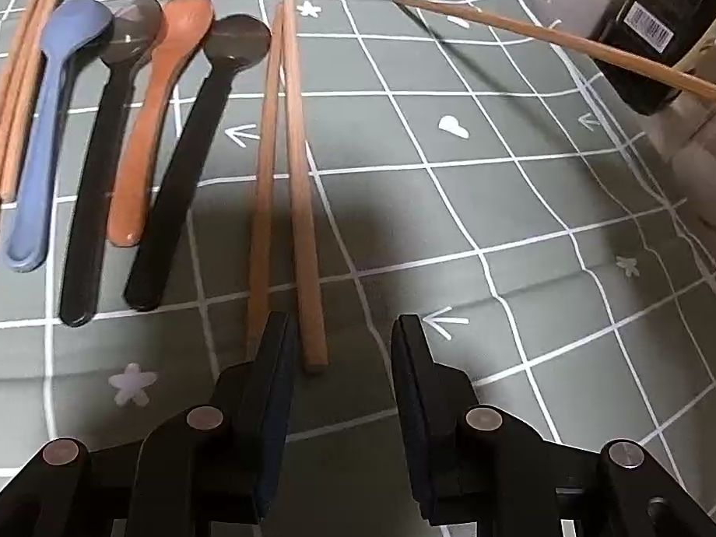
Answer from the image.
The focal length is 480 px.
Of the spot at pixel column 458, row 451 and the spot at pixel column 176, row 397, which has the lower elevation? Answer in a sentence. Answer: It's the spot at pixel column 176, row 397.
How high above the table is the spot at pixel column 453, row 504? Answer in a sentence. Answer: Its height is 2.2 inches.
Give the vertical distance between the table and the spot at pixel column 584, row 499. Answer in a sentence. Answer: It's 2.6 inches up.
